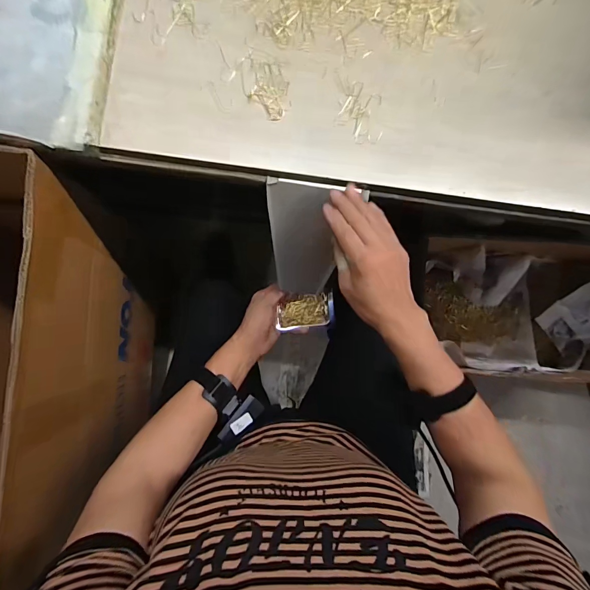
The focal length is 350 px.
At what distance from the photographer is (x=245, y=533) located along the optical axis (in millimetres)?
254

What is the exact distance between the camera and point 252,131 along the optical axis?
0.390 m

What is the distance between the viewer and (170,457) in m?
0.393

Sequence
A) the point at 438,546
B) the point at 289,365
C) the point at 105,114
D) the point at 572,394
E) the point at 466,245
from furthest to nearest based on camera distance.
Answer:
the point at 572,394 > the point at 289,365 > the point at 466,245 > the point at 105,114 > the point at 438,546

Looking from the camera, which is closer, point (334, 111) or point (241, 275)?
point (334, 111)

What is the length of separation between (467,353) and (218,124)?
823mm

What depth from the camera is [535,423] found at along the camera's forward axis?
128.3 centimetres

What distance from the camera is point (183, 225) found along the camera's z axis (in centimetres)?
98.9

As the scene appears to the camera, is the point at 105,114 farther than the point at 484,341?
No

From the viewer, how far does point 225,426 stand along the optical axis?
0.458 meters

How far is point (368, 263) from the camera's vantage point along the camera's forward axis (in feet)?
1.116

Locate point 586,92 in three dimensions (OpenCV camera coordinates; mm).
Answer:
(350, -243, 421)

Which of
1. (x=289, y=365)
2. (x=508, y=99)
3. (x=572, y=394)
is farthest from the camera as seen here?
(x=572, y=394)

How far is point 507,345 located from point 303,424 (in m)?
0.704

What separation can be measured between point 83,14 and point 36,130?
14.1 centimetres

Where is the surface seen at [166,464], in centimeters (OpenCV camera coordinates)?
(-14.3, 18.7, 38.8)

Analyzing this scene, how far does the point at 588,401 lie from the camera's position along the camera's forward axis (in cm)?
121.7

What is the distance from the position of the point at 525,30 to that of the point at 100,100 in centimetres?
50.6

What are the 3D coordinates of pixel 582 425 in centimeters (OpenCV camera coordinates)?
(102.6, 46.8, 125.2)

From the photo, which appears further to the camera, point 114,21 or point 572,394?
point 572,394

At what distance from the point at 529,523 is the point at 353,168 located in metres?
0.380

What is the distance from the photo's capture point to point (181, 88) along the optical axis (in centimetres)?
38.8

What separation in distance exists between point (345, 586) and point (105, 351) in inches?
18.92
